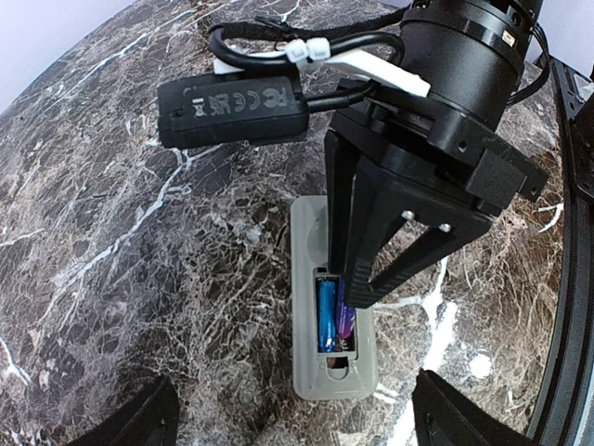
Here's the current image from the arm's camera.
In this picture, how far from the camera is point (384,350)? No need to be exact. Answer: ~18 cm
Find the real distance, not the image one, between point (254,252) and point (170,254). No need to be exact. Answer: ~6 cm
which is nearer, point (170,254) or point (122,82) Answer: point (170,254)
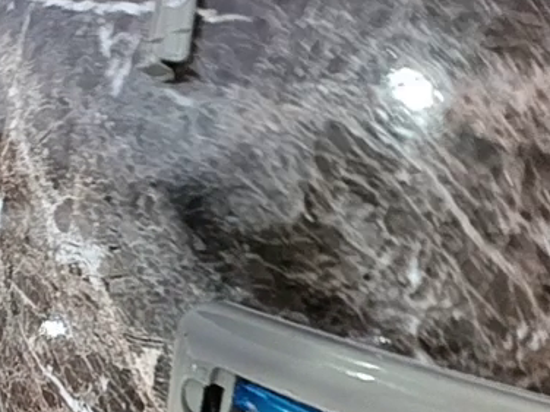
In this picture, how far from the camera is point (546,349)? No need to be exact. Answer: ~10 cm
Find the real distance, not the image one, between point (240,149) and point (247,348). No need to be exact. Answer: ~6 cm
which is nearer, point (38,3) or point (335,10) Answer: point (335,10)
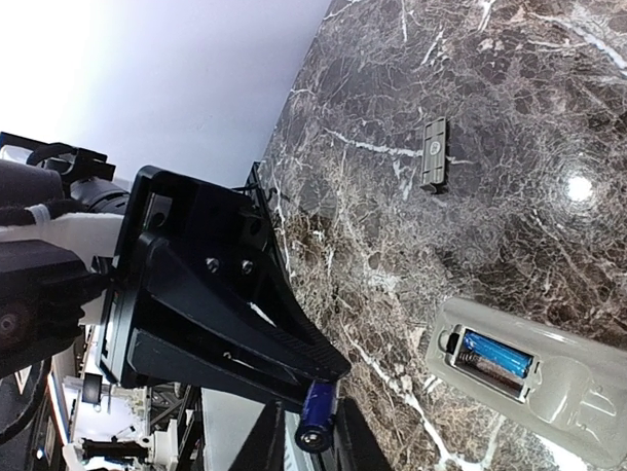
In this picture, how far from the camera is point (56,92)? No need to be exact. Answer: ~56 cm
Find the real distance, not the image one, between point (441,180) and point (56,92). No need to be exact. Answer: ~76 cm
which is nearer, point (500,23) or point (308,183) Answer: point (500,23)
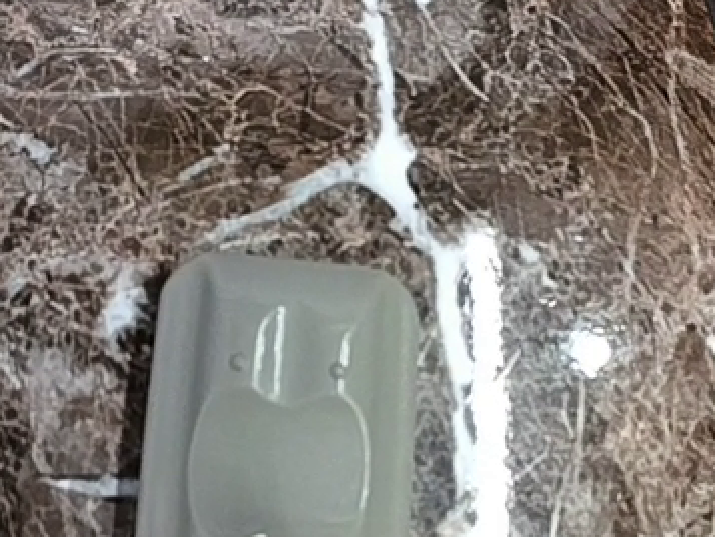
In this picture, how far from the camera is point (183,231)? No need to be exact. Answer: ~14 cm
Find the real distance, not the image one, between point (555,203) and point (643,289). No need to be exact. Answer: ~3 cm
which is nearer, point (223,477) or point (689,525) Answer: point (223,477)
